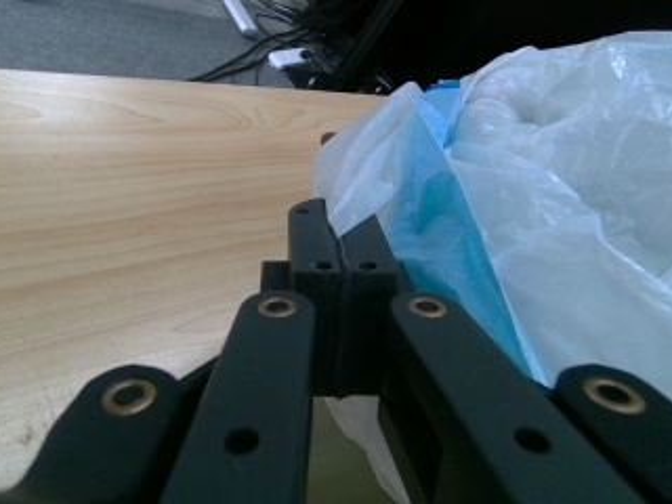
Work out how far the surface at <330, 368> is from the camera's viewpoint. 0.090 m
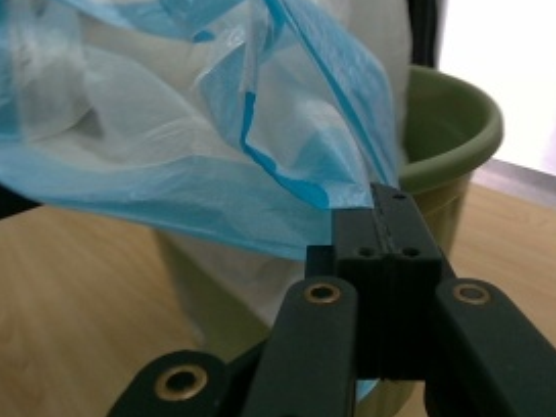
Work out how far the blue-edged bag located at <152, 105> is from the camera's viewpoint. 0.149 m
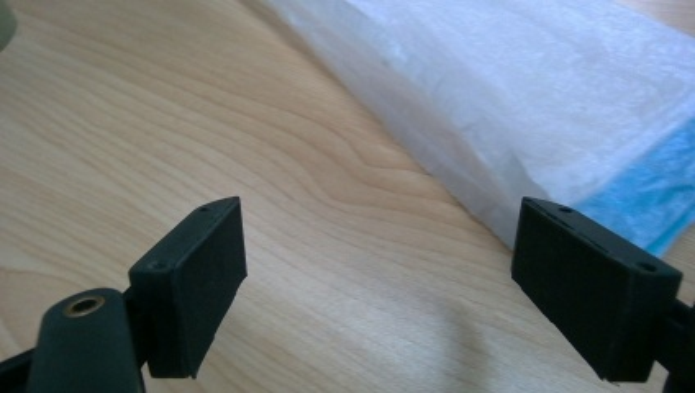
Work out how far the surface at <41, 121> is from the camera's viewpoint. 0.187 m
